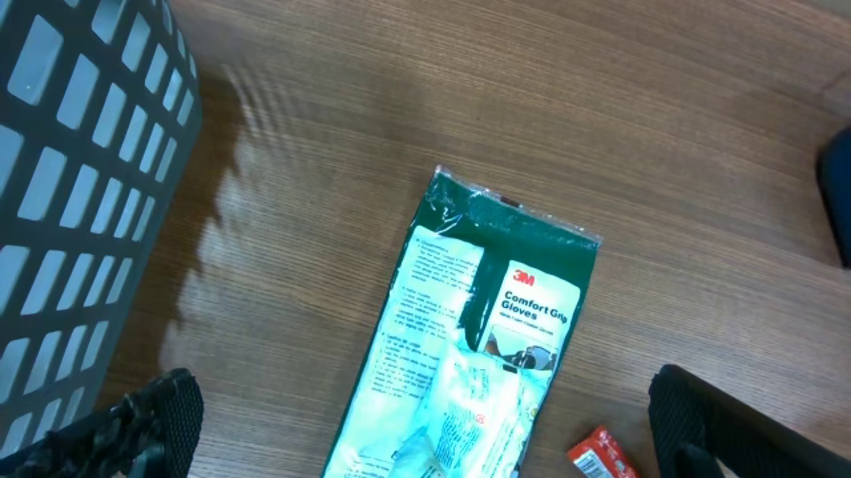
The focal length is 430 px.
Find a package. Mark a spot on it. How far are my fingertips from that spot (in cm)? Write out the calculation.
Where the fingertips would meet: pixel (422, 392), depth ≈ 9.5 cm
Package: pixel (492, 278), depth ≈ 30.1 cm
Ahead = object depth − fingertip depth = 30.1 − 9.5 = 20.6 cm
Right of the fingertips ≈ 4.6 cm
Down from the fingertips ≈ -0.7 cm
Total distance = √(ahead² + right² + down²) = √(20.6² + 4.6² + (-0.7)²) = 21.1 cm
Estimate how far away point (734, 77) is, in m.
0.37
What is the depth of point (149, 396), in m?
0.08
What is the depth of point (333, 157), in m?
0.31
